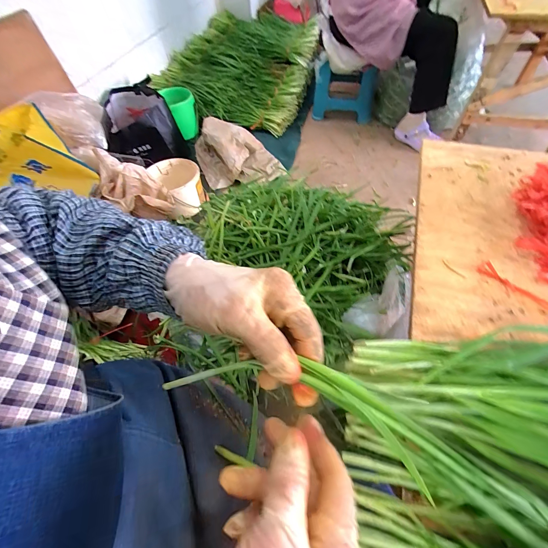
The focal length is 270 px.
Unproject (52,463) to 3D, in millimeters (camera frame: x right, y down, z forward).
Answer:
(-137, 117, 167)

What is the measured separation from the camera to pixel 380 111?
4.325 ft

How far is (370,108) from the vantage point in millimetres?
1338

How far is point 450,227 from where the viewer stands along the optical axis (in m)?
0.367

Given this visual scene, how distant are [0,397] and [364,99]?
1.606 m

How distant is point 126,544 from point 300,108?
1.650 metres

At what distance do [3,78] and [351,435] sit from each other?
1291mm

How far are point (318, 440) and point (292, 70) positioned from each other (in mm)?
1603

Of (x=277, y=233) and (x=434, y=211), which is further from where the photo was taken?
(x=277, y=233)

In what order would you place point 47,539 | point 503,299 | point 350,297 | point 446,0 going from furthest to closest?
point 446,0, point 350,297, point 503,299, point 47,539

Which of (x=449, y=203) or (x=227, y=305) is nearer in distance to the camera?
(x=227, y=305)

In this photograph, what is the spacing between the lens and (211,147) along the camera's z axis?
1144mm

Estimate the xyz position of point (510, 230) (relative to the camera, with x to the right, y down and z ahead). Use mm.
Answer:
(314, -58, 358)

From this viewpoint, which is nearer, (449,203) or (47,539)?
(47,539)

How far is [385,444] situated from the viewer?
0.765 ft

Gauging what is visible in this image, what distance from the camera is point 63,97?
2.885 ft

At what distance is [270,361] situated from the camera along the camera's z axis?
6.48 inches

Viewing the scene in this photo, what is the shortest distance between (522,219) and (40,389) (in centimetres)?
54.5

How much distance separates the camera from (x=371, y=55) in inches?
42.38

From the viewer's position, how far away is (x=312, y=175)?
1.262 m

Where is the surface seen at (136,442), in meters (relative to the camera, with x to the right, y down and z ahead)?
(-0.129, 0.158, 0.253)

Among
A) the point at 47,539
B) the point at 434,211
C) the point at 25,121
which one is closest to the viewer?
the point at 47,539

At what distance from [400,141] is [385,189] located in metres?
0.317
